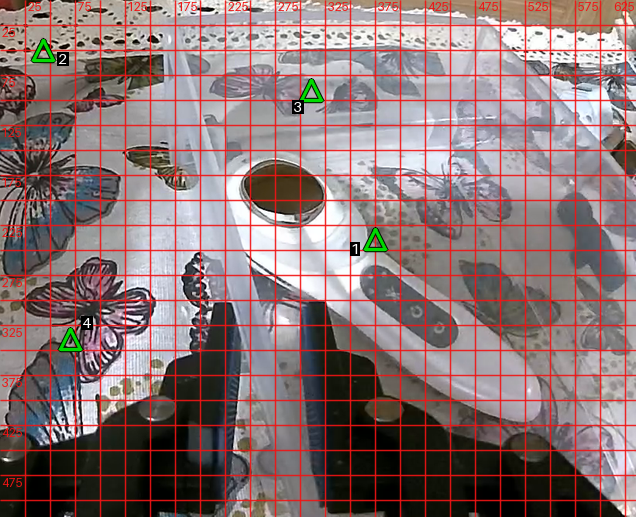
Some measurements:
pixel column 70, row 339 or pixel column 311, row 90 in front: pixel column 70, row 339
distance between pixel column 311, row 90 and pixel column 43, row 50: 15 centimeters
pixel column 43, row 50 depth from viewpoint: 21 centimeters
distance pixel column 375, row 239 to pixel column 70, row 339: 13 centimeters
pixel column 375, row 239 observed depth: 21 centimeters
